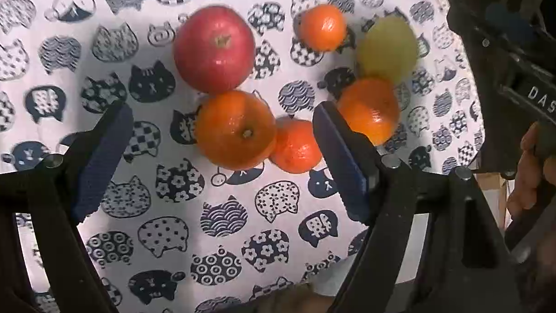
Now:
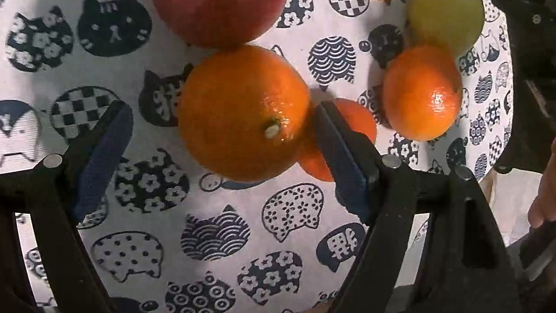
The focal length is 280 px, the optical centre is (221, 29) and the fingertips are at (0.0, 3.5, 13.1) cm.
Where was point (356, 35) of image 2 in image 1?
[314, 78]
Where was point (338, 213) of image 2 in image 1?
[312, 203]
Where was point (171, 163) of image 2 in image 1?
[192, 167]
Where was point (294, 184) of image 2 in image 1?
[276, 181]
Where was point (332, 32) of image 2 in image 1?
[295, 78]
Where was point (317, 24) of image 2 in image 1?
[284, 73]
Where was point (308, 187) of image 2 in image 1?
[286, 183]
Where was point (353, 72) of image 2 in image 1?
[313, 104]
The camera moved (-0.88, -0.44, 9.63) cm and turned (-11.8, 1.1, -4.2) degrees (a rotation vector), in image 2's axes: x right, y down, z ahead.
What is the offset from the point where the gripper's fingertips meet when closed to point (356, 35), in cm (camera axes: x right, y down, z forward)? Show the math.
Match in image 1: (314, 78)
Lens distortion: too large to triangulate
Depth by eye ≈ 18.5 cm
Right of the camera ≈ 9.7 cm
Down from the camera ≈ 0.4 cm
From the fingertips = (right, down, depth) - fingertips = (9.7, 0.4, 18.5) - (0.0, 3.5, 13.1) = (9.7, -3.1, 5.4) cm
Is that point where the fingertips would close? no
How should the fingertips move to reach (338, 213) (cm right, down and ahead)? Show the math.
Match in image 1: (312, 203)
Lens distortion: noticeable, but triangulation still works here
With the camera's turn undone = (312, 203) rotated by (11.8, -1.1, 4.2) degrees = (288, 136)
Disparity in y = 136 - 213 = -77 px
Pixels from centre = 136 - 29 = 107 px
Depth = (focal length × move down - pixels from centre × move ahead) / disparity = (280 × (-0.44) - 107 × 9.63) / (-77) = (-123.2 - 1030.41) / (-77) = -1153.61 / (-77) = 15.0 cm
Right of the camera ≈ 8.1 cm
Down from the camera ≈ 12.8 cm
From the fingertips = (right, down, depth) - fingertips = (8.1, 12.8, 15.0) - (0.0, 3.5, 13.1) = (8.1, 9.3, 1.9) cm
Is that point where the fingertips would close? no
